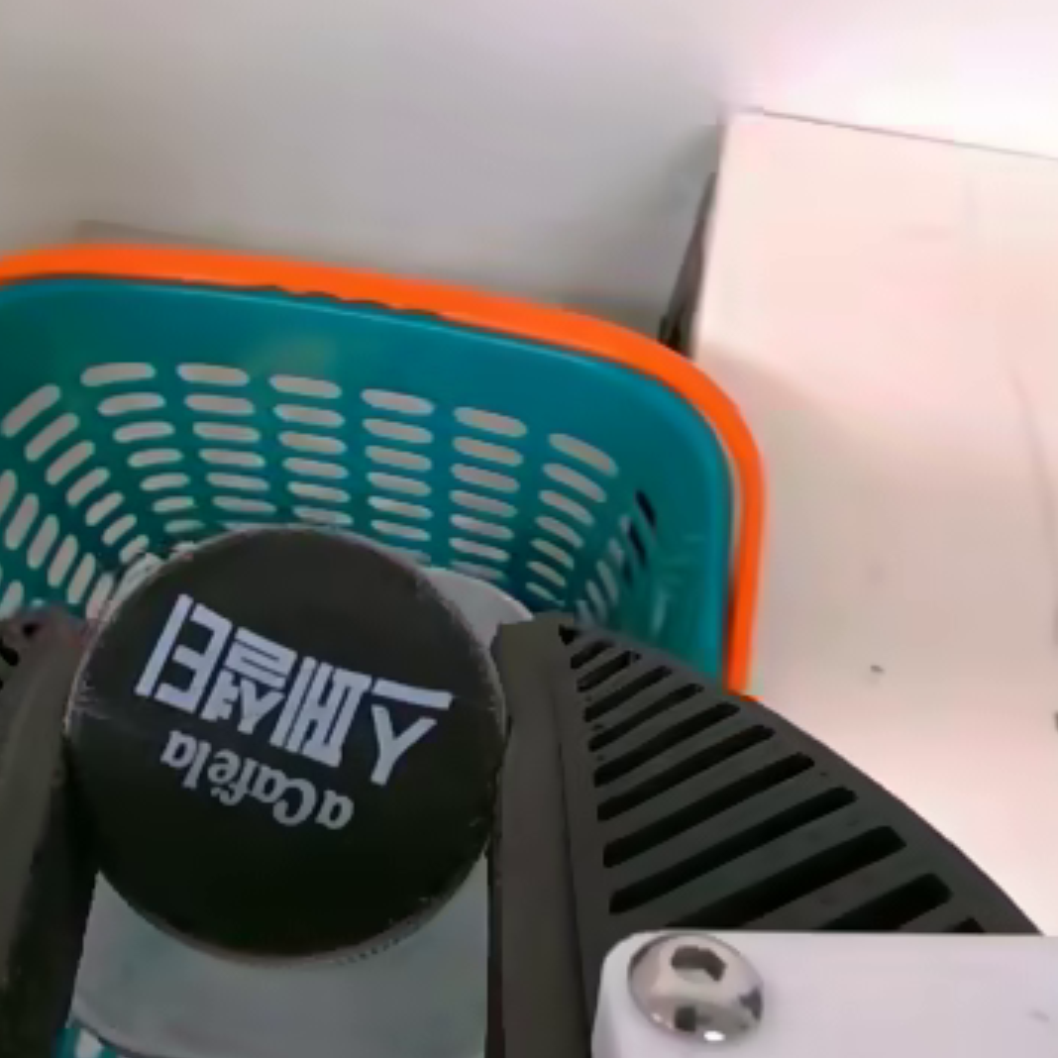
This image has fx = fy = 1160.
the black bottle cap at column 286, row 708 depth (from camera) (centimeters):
10.2
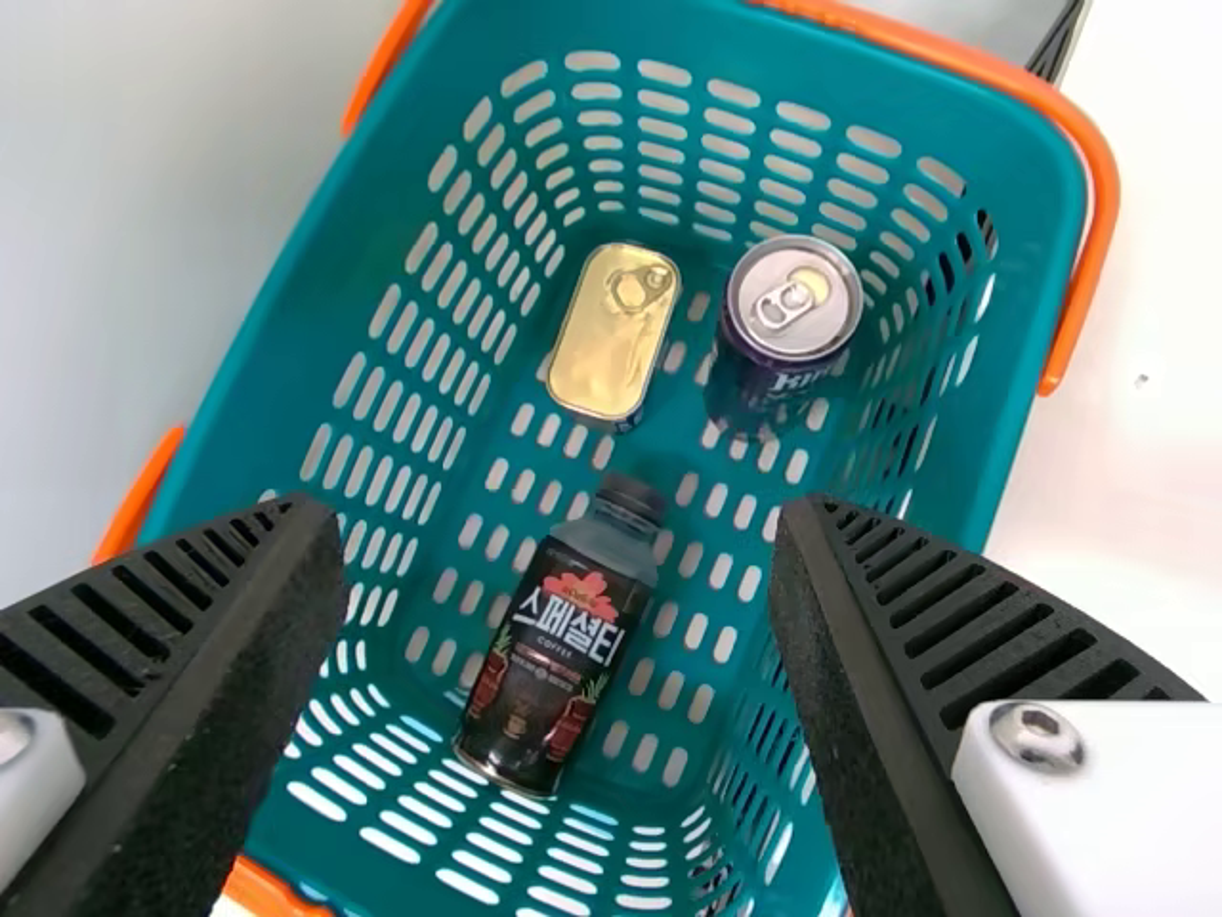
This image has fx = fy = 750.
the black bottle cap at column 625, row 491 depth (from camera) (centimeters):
38.9
